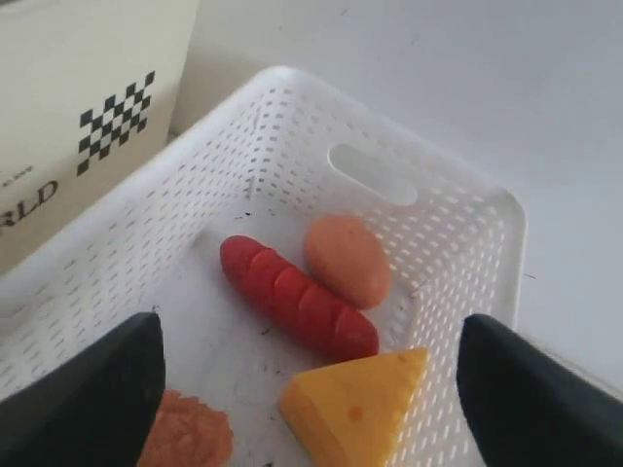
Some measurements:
Depth to the surface at x=140, y=58, please.
Options: 3.2 centimetres | 5.8 centimetres | 10.4 centimetres | 18.9 centimetres
18.9 centimetres
Does the surface at x=141, y=70 appear deeper in the image than the surface at x=500, y=222?
Options: No | Yes
No
At what distance from the camera does the surface at x=478, y=135 appear?
Options: 10.8 centimetres | 23.6 centimetres
23.6 centimetres
Looking at this photo, what's the depth of the surface at x=391, y=27?
Options: 22.3 centimetres | 13.2 centimetres | 37.5 centimetres | 63.1 centimetres
22.3 centimetres
How far from the camera would you say the surface at x=46, y=92 is?
Options: 14.8 centimetres | 4.0 centimetres | 2.1 centimetres | 7.7 centimetres
14.8 centimetres
From the camera's point of view, is the surface at x=83, y=345 more than 29 centimetres away?
Options: No | Yes
No
How far is it from the surface at x=140, y=58 over to the surface at x=83, y=345?
Options: 25.7 centimetres | 11.7 centimetres
11.7 centimetres
